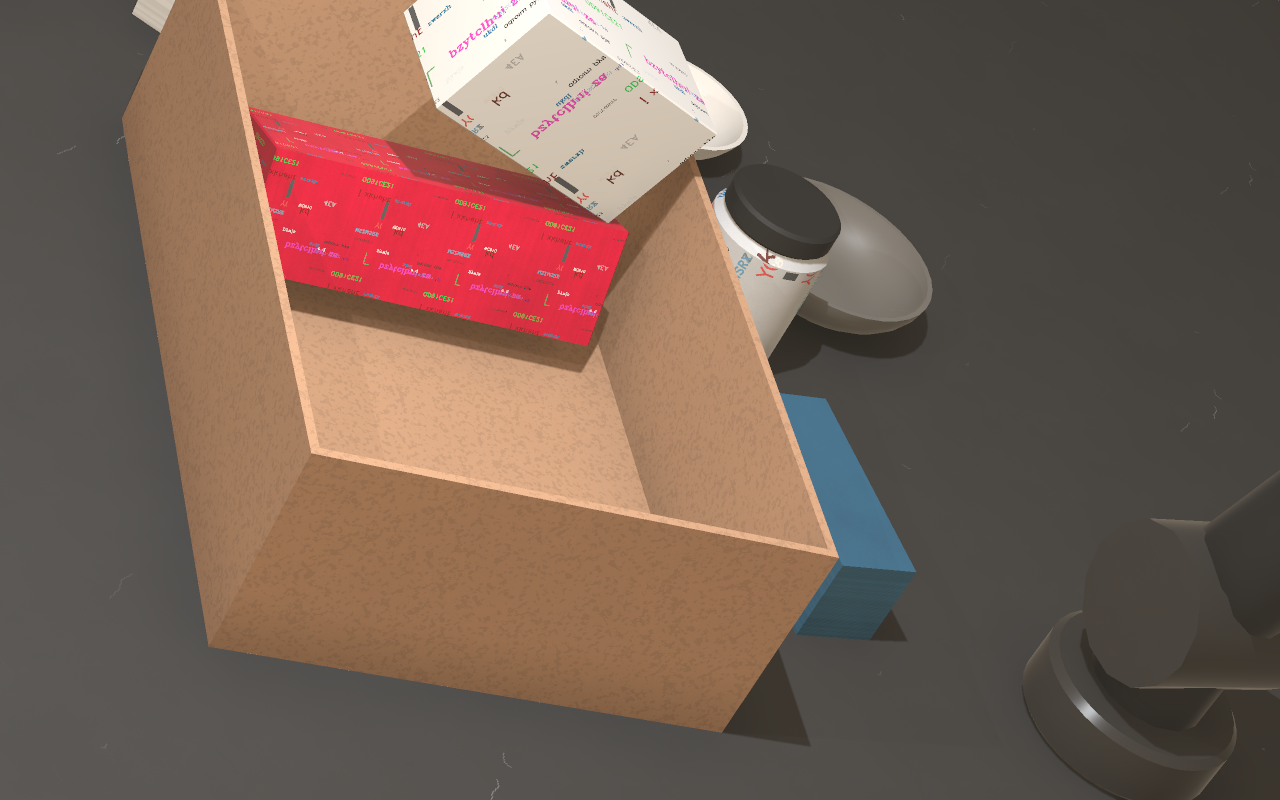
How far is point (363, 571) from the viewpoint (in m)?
1.440

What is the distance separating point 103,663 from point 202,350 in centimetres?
18.4

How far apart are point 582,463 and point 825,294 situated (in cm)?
27.9

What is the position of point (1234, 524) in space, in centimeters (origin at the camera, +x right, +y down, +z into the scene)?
(28.9, 6.0, 160.6)

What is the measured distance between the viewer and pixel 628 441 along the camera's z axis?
1.703 m

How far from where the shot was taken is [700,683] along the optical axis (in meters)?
1.538

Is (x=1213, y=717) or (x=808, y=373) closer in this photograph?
(x=1213, y=717)

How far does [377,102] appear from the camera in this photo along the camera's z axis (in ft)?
5.722

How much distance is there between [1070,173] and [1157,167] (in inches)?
3.63

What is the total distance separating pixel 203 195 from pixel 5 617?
26.2 cm

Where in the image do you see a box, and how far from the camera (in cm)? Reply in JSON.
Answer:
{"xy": [433, 230], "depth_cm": 165.4}

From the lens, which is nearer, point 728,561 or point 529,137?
point 728,561

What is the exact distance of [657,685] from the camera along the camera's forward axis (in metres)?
1.533

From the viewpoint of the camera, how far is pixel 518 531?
56.84 inches

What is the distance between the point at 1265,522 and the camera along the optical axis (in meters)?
1.585

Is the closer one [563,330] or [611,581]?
[611,581]

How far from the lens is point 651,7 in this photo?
2.068 meters

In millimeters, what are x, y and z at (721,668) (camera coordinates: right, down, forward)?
(38, 125, 1534)
